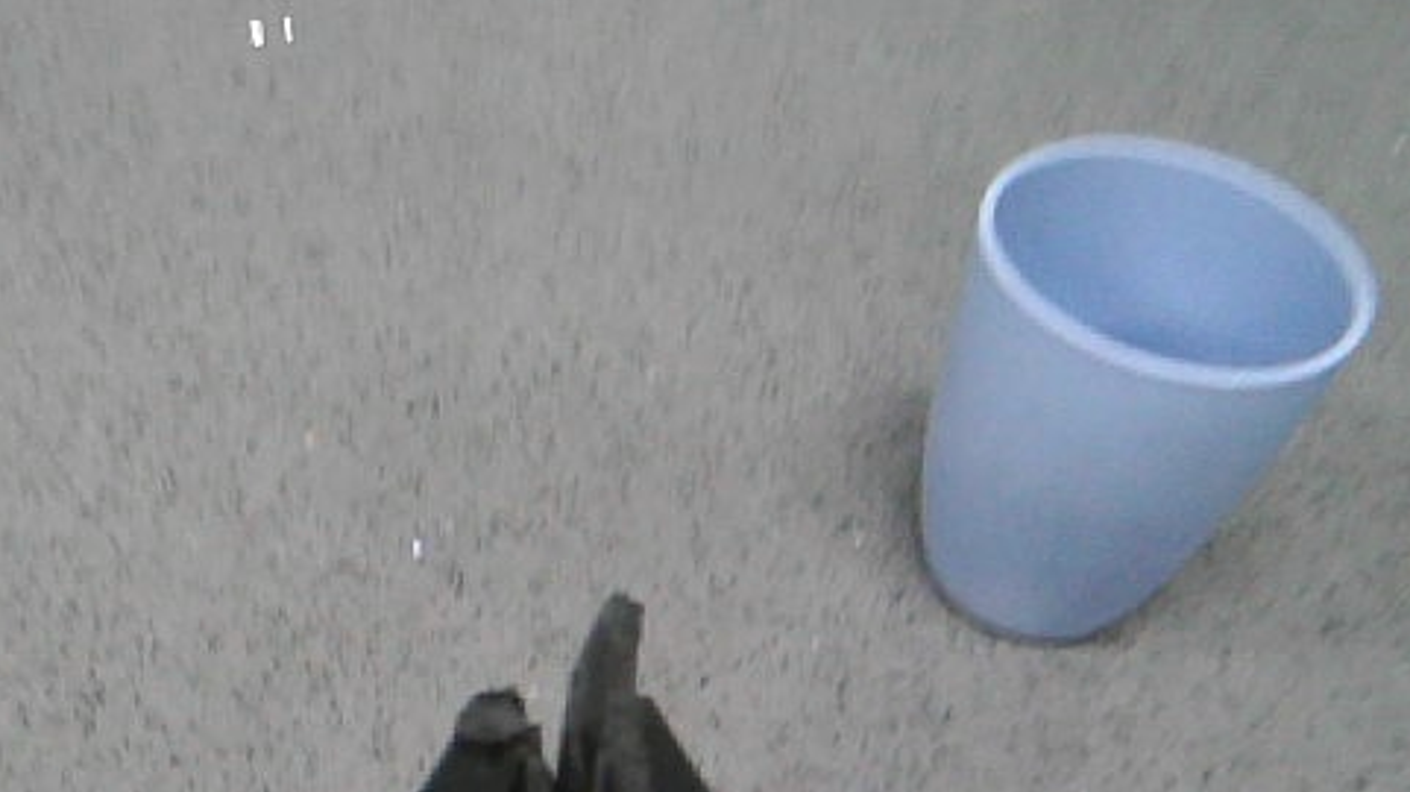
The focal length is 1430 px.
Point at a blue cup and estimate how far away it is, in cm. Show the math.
Position in the image: (1165, 309)
Edges: (939, 584), (1249, 164)
Size in pixels = sqrt((1249 - 939)^2 + (584 - 164)^2) = 522 px
Real size ≈ 11.8 cm
Distance from the camera = focal length * real size / size in pixels = 1430 * 11.8 / 522 = 32.3 cm
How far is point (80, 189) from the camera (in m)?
0.454
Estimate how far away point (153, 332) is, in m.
0.411
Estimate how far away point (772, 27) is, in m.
0.549
